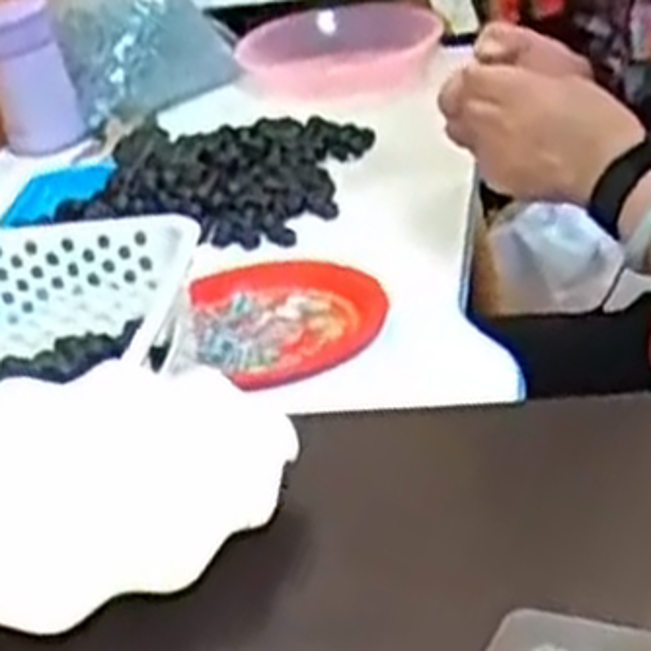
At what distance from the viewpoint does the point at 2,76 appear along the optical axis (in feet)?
4.46

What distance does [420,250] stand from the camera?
1.09 m

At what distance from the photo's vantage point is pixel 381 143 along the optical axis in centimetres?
129.0

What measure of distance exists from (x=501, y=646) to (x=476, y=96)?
0.47m

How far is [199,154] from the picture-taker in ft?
4.13

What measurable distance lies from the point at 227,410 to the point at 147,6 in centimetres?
76.0

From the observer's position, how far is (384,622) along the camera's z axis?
568mm

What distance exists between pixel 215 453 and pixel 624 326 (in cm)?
62.9

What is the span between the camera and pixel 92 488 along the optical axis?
63.2 centimetres

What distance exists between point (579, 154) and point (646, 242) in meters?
0.07

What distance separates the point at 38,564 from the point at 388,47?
0.93m

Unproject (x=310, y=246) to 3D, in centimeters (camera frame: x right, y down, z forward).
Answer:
(-1.0, -5.6, 111.4)

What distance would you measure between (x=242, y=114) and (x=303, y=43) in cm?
9.2

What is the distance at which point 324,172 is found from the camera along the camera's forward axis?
4.017ft

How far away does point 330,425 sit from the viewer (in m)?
0.68

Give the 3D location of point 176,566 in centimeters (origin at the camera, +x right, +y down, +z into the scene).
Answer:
(-5.5, 8.9, 57.2)

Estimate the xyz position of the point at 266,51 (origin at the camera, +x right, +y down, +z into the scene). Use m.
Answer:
(-0.053, -0.247, 1.430)

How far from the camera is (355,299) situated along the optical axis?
1.03 m
